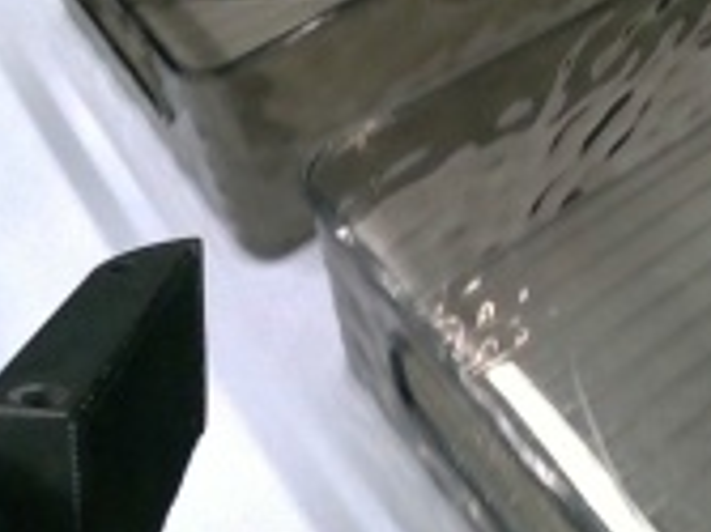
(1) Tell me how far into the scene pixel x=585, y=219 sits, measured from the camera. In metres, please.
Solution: 0.265 metres
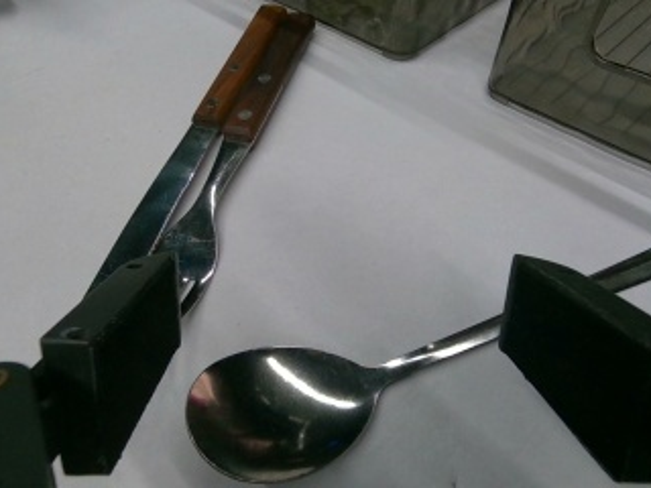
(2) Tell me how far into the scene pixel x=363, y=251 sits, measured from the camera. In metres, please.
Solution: 0.153 metres
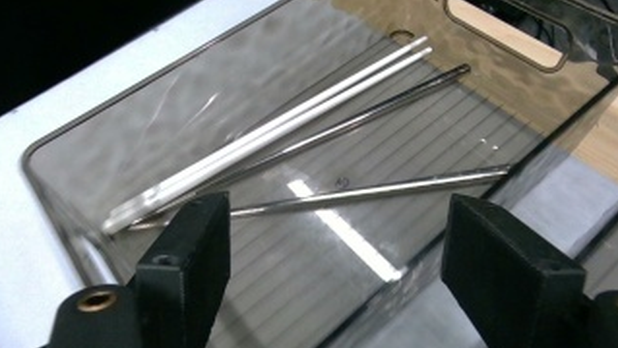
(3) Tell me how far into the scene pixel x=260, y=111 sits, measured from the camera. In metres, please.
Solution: 0.282 metres
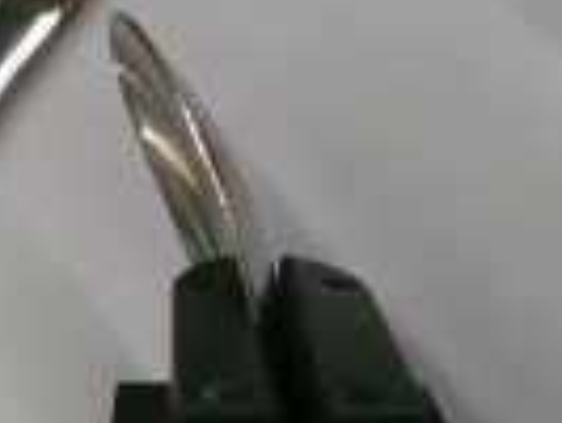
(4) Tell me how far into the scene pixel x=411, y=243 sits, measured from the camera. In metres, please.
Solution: 0.149 metres
